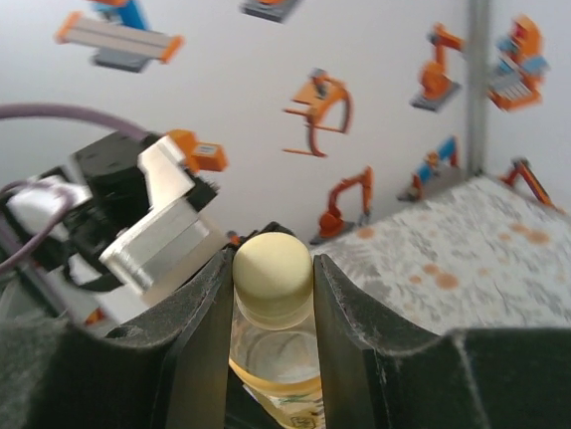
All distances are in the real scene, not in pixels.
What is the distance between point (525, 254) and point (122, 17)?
2.669 feet

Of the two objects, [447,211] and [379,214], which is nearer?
[447,211]

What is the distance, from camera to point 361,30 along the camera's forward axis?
74.5 cm

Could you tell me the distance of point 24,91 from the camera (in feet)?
2.03

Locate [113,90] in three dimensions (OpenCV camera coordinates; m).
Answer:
(-0.294, -0.213, 0.661)

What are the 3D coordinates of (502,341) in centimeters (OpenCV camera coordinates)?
(1.9, 1.1, 3.4)

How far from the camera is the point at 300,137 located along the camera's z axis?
818mm

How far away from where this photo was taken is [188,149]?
0.75 metres

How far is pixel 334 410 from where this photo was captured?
96 mm

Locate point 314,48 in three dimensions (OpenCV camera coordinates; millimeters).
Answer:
(55, -314, 734)

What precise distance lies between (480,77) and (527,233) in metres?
0.35

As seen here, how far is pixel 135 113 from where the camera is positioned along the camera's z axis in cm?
69.2

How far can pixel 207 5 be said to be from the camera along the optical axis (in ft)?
2.11

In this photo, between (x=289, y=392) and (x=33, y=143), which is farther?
(x=33, y=143)

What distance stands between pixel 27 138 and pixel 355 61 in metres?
0.62

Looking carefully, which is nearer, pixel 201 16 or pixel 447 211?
pixel 201 16

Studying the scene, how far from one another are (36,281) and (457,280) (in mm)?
801

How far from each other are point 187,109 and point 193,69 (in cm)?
7.4

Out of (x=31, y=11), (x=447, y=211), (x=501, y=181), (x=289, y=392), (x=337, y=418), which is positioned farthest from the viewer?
(x=501, y=181)

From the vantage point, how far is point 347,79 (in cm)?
78.6

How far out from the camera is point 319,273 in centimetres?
12.7

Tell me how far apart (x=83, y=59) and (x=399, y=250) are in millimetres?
683

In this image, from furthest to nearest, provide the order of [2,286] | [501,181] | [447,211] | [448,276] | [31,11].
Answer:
[2,286] → [501,181] → [447,211] → [448,276] → [31,11]
